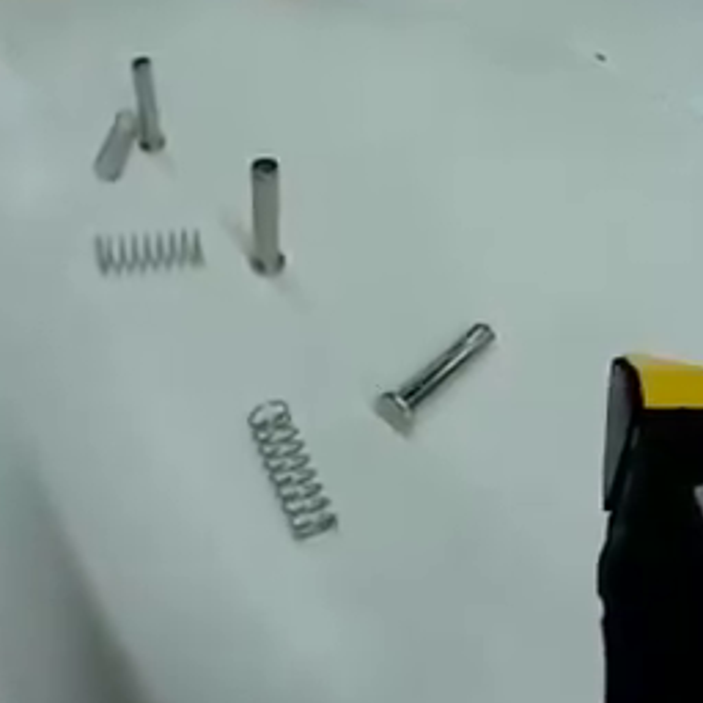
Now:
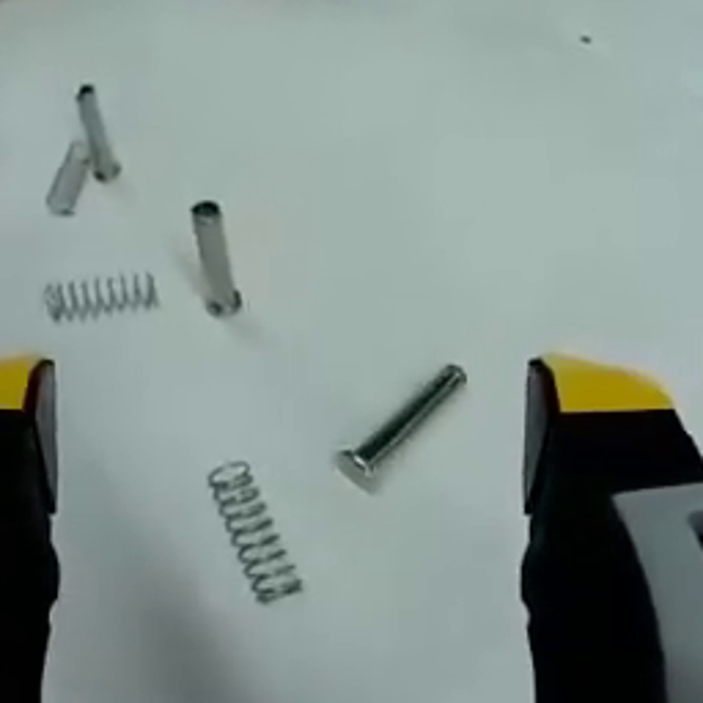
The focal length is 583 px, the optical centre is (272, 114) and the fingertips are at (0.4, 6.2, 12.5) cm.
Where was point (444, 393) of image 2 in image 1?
[476, 347]
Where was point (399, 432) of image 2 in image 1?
[435, 378]
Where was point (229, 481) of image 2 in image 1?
[268, 421]
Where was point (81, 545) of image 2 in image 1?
[120, 480]
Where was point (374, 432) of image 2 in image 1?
[411, 377]
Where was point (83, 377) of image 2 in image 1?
[126, 327]
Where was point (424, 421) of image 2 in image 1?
[458, 370]
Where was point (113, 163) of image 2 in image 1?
[159, 135]
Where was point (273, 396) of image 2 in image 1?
[312, 346]
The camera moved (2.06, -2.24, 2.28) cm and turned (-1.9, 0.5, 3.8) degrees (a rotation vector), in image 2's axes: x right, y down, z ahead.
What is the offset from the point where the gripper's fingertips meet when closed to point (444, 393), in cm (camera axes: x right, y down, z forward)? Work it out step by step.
In image 1: (476, 347)
Lens distortion: too large to triangulate
Estimated depth ~ 19.6 cm
Right of the camera ~ 6.5 cm
Down from the camera ~ 10.6 cm
Offset = (right, down, depth) - fingertips = (6.5, 10.6, 19.6) - (0.4, 6.2, 12.5) = (6.1, 4.4, 7.1) cm
Between the fingers? no
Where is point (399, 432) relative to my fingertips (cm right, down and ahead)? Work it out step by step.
In image 1: (435, 378)
Lens distortion: too large to triangulate
Estimated depth ~ 18.3 cm
Right of the camera ~ 4.5 cm
Down from the camera ~ 11.4 cm
Offset = (right, down, depth) - fingertips = (4.5, 11.4, 18.3) - (0.4, 6.2, 12.5) = (4.1, 5.2, 5.8) cm
Between the fingers? no
